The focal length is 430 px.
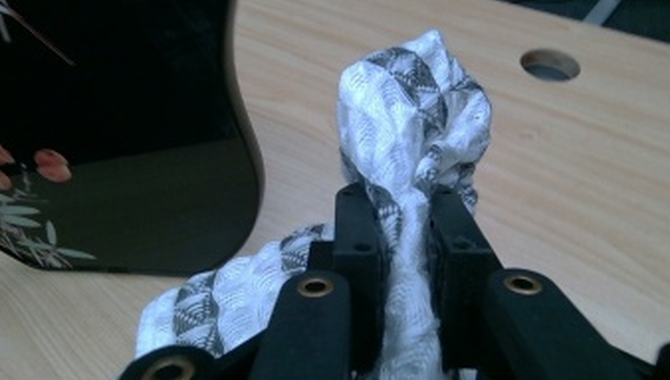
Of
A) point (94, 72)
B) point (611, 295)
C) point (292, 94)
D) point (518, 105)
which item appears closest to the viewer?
point (94, 72)

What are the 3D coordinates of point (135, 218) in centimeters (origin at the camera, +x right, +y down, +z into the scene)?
(-10.0, 1.4, 22.1)

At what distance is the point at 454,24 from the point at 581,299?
0.942ft

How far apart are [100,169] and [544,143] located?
0.275 meters

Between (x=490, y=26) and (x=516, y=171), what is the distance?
0.189 meters

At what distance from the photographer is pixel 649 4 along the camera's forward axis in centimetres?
161.4

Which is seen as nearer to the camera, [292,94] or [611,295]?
[611,295]

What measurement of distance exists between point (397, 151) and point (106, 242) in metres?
0.203

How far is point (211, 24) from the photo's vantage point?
0.496ft

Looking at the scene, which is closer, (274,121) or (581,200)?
(581,200)

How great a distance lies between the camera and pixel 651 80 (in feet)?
1.106

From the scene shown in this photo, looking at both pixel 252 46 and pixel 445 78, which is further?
pixel 252 46

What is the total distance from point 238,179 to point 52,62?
0.083 m

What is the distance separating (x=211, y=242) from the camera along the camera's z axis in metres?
0.229

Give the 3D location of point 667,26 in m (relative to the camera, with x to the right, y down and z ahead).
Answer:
(1.223, -0.603, 1.507)

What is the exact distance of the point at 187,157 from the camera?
192 mm

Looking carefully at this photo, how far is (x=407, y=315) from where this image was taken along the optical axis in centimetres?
7.9

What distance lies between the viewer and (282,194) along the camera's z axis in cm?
28.4

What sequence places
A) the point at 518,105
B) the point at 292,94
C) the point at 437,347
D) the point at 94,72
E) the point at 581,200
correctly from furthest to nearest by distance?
1. the point at 292,94
2. the point at 518,105
3. the point at 581,200
4. the point at 94,72
5. the point at 437,347

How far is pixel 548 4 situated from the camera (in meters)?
1.653

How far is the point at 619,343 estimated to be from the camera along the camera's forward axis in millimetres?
207

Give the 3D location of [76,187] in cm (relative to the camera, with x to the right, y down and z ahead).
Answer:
(-12.3, -0.1, 21.0)

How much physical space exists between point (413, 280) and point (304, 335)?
31 mm
